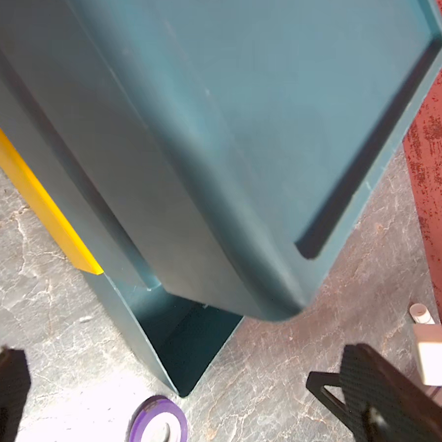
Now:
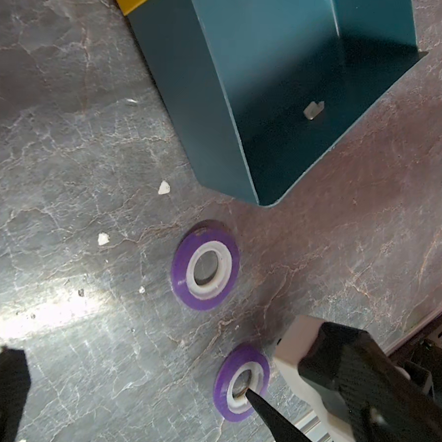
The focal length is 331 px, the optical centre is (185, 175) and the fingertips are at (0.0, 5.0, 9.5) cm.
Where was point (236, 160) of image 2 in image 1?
[157, 365]
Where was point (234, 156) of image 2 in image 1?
[155, 362]
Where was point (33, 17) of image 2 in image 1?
[11, 285]
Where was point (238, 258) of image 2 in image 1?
[186, 423]
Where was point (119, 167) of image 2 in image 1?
[78, 372]
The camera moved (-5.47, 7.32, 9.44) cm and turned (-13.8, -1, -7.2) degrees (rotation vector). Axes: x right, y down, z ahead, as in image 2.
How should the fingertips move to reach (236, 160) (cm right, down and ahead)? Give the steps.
Match in image 1: (157, 365)
Lens distortion: small, but non-square pixels can throw off triangulation
Depth ≈ 17.4 cm
Right of the camera = (x - centre x) · depth / focal length = (236 - 185) · 17.4 / 331 = 2.7 cm
Down from the camera = (y - centre y) · depth / focal length = (160 - 175) · 17.4 / 331 = -0.8 cm
From the fingertips = (right, down, depth) - fingertips = (2.7, -0.8, 17.4) - (0.0, 5.0, 9.5) = (2.7, -5.8, 7.9) cm
If I closed now, would that point be between the fingertips? no
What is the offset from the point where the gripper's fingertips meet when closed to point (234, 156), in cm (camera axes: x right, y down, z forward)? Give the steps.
Match in image 1: (155, 362)
Lens distortion: small, but non-square pixels can throw off triangulation
Depth ≈ 17.4 cm
Right of the camera = (x - centre x) · depth / focal length = (234 - 185) · 17.4 / 331 = 2.6 cm
Down from the camera = (y - centre y) · depth / focal length = (156 - 175) · 17.4 / 331 = -1.0 cm
From the fingertips = (right, down, depth) - fingertips = (2.6, -1.0, 17.4) - (0.0, 5.0, 9.5) = (2.6, -6.0, 7.9) cm
If I closed now, would that point be between the fingertips? no
